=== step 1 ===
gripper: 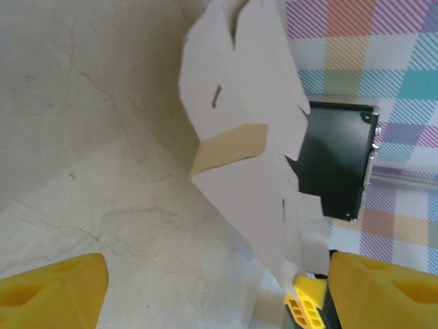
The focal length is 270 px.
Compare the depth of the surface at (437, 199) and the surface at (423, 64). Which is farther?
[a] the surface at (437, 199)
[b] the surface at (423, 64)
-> [a]
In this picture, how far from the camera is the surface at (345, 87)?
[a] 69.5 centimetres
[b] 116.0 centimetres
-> [a]
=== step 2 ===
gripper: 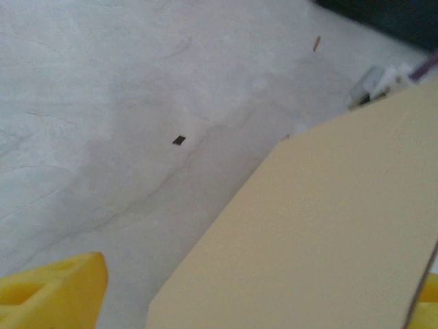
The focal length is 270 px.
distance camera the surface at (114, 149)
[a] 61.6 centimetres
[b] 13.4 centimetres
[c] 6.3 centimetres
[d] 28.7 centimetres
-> [d]
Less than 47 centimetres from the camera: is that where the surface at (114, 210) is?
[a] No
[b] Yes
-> [b]
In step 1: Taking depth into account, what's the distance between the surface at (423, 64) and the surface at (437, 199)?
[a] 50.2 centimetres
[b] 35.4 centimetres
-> [a]
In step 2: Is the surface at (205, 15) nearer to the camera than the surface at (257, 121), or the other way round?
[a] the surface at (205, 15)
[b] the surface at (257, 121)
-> [b]
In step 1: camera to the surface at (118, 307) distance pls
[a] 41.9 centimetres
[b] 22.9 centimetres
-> [b]
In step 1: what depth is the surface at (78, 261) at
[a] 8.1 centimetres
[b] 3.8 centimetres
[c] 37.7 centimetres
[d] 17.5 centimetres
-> [a]
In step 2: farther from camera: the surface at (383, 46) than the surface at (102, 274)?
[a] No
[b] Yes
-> [b]
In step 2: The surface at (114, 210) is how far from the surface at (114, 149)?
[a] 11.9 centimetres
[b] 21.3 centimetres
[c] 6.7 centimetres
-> [c]
